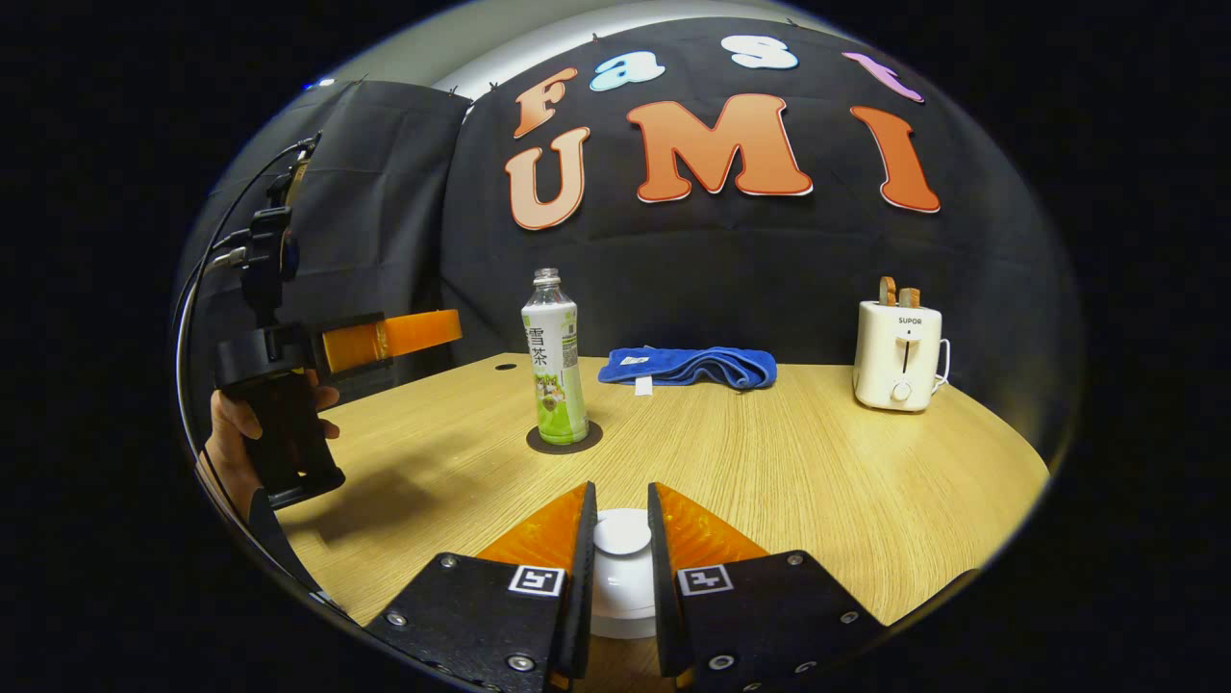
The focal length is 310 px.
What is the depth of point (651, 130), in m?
0.52
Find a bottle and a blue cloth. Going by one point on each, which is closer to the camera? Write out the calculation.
Bottle: at (549, 314), depth ≈ 30.0 cm
Blue cloth: at (737, 367), depth ≈ 48.0 cm
Compare the depths: 30.0 < 48.0
Answer: bottle
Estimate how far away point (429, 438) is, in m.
0.36
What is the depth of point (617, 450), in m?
0.33
